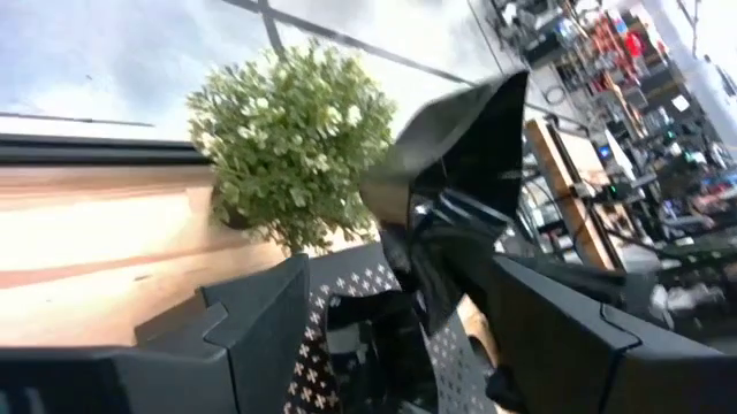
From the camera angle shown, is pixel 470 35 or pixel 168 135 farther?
pixel 470 35

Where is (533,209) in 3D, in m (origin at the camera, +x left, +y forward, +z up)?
(-1.177, 2.690, 0.004)

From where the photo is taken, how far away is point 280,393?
0.267ft

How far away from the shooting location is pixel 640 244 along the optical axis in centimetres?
163.7

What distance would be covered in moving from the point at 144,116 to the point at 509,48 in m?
5.05

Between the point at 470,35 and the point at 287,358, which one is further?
the point at 470,35

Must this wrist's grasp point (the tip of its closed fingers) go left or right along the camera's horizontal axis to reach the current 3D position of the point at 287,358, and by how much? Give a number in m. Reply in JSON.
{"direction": "left", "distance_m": 0.029}

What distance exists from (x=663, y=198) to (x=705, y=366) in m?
1.81

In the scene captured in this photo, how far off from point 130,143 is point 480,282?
0.34m

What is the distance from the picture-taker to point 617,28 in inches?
180.75

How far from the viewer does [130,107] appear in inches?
47.30

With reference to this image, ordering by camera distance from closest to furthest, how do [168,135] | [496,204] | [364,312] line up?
[496,204] < [364,312] < [168,135]

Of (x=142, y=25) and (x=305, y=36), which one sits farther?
(x=305, y=36)

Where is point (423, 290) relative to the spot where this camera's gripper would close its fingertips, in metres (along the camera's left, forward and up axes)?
(-0.013, 0.057, -0.017)

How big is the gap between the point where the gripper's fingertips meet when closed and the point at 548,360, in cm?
4.4

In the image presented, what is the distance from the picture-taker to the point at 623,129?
471.1 cm

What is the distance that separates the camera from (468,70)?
3.57 metres

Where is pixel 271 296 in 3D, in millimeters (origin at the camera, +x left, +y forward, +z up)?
(20, 75, -17)

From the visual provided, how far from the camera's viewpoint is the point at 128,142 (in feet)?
1.12

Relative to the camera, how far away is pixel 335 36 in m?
2.21

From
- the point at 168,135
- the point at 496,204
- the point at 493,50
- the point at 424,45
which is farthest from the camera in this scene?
the point at 493,50

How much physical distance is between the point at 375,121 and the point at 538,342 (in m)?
0.23

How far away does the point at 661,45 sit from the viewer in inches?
173.15

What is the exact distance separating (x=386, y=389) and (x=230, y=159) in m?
0.19

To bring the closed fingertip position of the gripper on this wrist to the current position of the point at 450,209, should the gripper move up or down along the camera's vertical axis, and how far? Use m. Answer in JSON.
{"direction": "up", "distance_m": 0.019}

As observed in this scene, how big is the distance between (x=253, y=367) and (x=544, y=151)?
167.5 cm

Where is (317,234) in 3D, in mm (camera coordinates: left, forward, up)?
(42, 296, -19)
